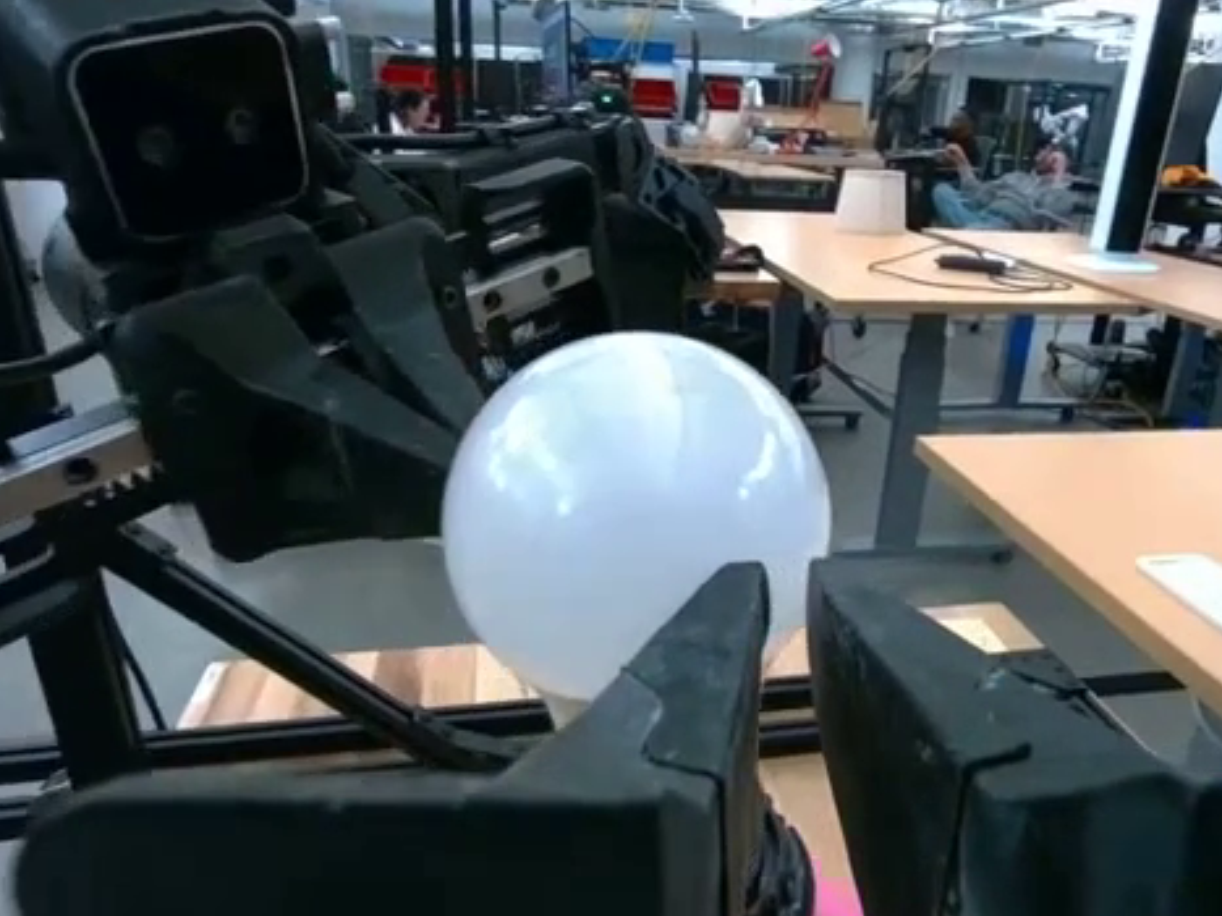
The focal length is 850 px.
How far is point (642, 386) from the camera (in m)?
0.108
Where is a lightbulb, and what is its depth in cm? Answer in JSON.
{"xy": [634, 480], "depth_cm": 10.1}
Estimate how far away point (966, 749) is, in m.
0.061
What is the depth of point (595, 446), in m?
0.102
